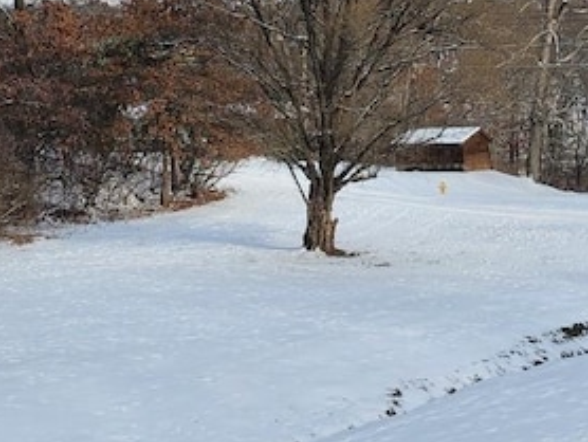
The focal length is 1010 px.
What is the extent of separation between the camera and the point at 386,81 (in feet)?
64.5

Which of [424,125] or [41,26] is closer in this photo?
[424,125]

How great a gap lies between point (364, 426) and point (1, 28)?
857 inches

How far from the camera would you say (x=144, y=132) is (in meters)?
27.8

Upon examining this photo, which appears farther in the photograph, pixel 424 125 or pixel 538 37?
pixel 538 37

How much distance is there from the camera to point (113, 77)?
2726 centimetres

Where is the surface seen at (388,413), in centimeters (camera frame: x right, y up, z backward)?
(102, -206, -1093)

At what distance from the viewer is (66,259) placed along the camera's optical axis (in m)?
20.5

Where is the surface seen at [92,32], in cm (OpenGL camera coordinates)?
(-530, 501, -2760)

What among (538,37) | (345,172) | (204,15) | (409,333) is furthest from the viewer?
(538,37)

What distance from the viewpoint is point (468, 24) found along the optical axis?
66.4 feet

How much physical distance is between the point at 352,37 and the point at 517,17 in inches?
995

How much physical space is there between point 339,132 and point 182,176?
37.5 ft

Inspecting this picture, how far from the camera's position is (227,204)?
1151 inches

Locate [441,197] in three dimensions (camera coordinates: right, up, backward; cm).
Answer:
(483, 76, -3309)

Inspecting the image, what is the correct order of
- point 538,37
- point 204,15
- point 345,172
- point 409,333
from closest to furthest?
1. point 409,333
2. point 345,172
3. point 204,15
4. point 538,37

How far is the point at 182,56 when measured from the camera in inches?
1080

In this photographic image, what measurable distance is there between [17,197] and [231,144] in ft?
21.0

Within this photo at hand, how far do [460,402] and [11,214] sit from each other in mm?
16333

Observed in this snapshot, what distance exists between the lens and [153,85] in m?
27.1

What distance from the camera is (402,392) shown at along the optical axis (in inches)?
453

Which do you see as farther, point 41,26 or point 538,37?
point 538,37

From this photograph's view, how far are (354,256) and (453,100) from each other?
3744mm
